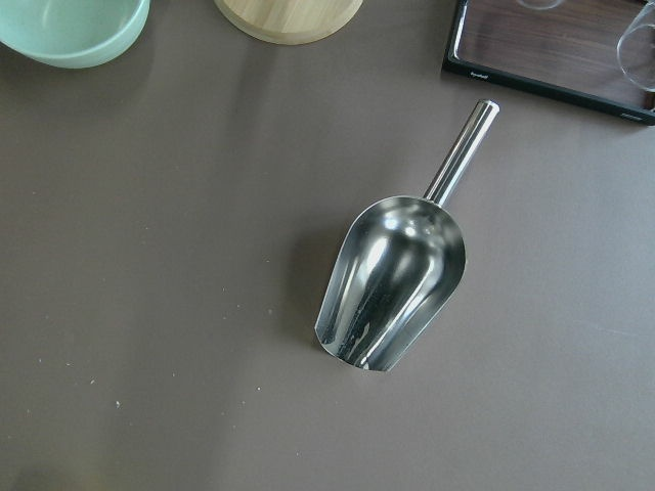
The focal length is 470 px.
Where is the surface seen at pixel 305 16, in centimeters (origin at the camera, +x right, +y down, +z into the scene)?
(-2.1, -20.4, 42.4)

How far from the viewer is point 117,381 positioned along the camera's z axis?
0.384m

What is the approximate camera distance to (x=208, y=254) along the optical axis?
0.402 metres

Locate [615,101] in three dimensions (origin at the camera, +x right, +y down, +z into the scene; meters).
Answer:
(0.259, -0.129, 0.427)

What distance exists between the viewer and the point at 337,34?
435 mm

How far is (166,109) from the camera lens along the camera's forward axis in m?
0.415

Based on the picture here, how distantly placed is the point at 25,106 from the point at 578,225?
498 mm

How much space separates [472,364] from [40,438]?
357 millimetres

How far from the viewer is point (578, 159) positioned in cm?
43.4

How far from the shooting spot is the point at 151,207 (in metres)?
0.404

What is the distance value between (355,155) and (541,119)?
17.8cm

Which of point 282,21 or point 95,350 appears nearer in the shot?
point 95,350

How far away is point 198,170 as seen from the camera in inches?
16.15

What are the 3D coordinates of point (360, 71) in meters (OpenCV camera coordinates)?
(0.029, -0.158, 0.432)

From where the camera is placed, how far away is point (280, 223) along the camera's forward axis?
409mm

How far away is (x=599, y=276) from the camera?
1.381 feet

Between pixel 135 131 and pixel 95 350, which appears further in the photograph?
pixel 135 131

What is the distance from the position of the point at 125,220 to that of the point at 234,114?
0.132 metres

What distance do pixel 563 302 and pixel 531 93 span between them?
193 mm

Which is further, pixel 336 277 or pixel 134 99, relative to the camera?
pixel 134 99

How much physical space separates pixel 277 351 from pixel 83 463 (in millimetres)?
175
